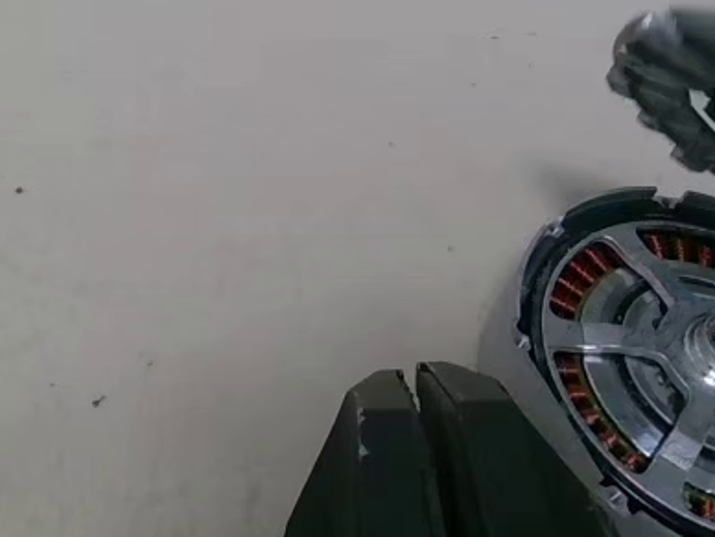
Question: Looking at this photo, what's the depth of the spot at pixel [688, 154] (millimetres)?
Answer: 163 millimeters

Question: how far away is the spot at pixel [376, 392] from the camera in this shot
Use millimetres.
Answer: 87 millimeters

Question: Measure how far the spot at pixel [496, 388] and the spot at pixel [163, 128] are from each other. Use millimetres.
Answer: 127 millimeters

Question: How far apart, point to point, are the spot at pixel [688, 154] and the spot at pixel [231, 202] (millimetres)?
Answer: 103 millimeters

